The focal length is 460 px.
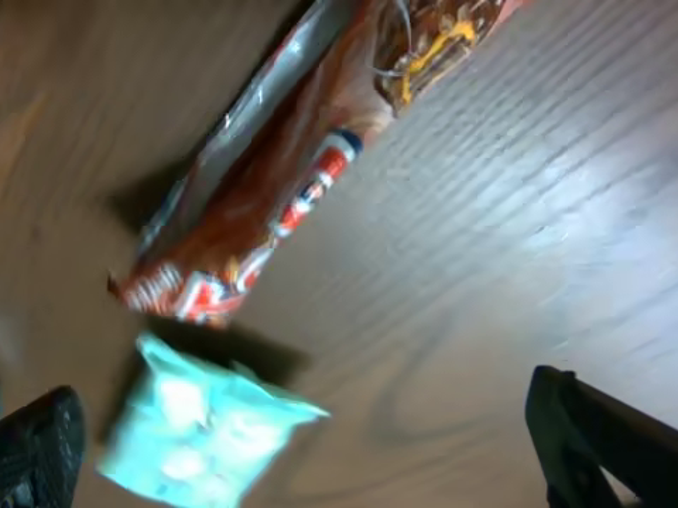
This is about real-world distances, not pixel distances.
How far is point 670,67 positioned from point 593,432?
0.129 metres

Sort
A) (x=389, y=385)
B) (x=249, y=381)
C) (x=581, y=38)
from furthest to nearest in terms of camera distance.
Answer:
(x=389, y=385), (x=249, y=381), (x=581, y=38)

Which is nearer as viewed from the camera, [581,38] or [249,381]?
[581,38]

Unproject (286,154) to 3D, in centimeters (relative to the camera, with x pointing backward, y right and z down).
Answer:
(-13.8, -1.6, -3.0)

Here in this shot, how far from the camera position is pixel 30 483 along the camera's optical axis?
0.070m

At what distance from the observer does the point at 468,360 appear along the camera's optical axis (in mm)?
221

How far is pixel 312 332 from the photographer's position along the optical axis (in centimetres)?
21.0

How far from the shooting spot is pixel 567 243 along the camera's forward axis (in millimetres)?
185

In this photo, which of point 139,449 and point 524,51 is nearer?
point 524,51

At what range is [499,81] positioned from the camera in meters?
0.151

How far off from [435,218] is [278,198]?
0.069 meters

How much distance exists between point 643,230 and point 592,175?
1.32 inches

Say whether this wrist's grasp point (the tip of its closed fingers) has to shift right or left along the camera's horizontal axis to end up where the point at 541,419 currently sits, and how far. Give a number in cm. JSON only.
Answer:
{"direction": "right", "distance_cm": 4.7}

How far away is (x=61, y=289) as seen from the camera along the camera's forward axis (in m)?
0.194

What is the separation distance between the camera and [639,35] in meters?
0.145

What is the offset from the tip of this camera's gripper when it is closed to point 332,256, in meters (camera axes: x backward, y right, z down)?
(-0.092, 0.007, -0.034)

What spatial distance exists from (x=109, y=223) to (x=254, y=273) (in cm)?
7.5

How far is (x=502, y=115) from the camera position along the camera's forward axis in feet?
0.514

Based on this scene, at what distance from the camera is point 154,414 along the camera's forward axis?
20.2 cm

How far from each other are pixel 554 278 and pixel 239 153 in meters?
0.135

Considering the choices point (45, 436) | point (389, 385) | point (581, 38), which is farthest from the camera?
point (389, 385)

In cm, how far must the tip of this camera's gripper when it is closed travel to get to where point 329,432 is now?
17.0

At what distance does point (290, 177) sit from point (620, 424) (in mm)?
96

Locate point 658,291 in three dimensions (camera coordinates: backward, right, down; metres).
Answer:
(-0.200, 0.129, 0.015)

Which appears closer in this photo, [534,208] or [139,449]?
[534,208]

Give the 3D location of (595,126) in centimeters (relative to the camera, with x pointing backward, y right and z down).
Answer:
(-16.0, 8.4, -4.2)

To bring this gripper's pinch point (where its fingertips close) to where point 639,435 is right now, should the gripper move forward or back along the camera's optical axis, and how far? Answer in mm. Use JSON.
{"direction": "back", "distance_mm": 24}
